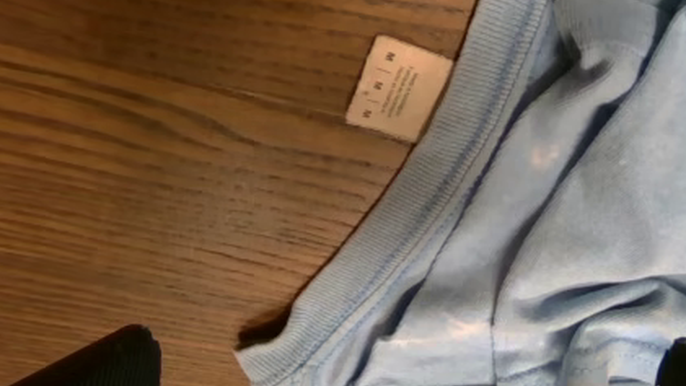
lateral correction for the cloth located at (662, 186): Right: 79 mm.
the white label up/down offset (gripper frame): Up: 31 mm.
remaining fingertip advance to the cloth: 76 mm.
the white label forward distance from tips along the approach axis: 73 mm.
